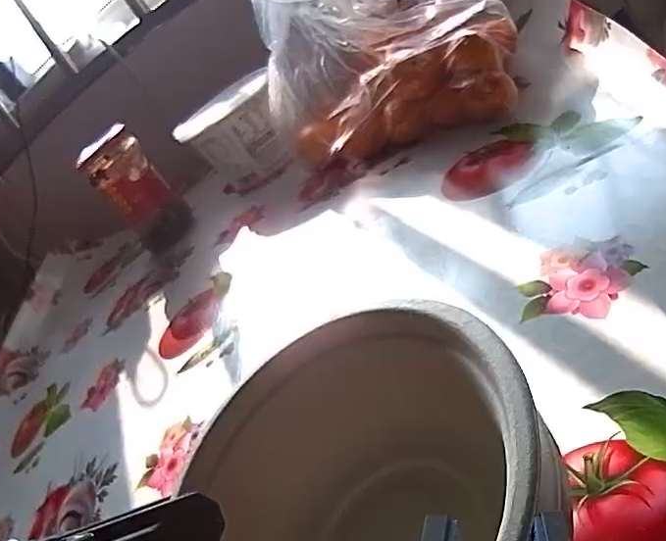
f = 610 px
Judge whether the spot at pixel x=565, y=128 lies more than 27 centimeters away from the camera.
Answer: Yes
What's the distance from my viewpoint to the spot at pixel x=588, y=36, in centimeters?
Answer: 40.1 centimeters
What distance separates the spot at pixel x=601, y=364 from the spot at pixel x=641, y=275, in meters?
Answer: 0.048 meters
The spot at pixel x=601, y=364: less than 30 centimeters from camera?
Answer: Yes
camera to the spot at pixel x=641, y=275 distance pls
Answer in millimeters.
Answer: 230 millimeters
